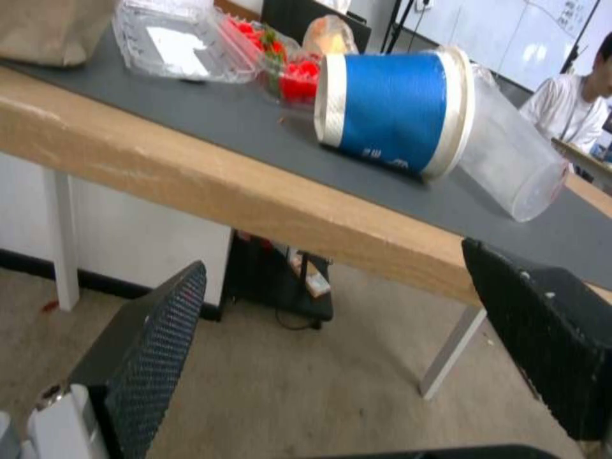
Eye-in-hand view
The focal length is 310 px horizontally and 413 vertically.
Of the spot at (463, 30) and the spot at (240, 322), the one nearer the lens is the spot at (240, 322).
In this image, the depth of the spot at (561, 375) is roughly 7.2 cm.
Between the spot at (497, 385) and the spot at (228, 284), the greater distance from the camera belongs to the spot at (497, 385).
Comparing how far the spot at (558, 50) and the spot at (514, 160) are from the camera, the farther is the spot at (558, 50).
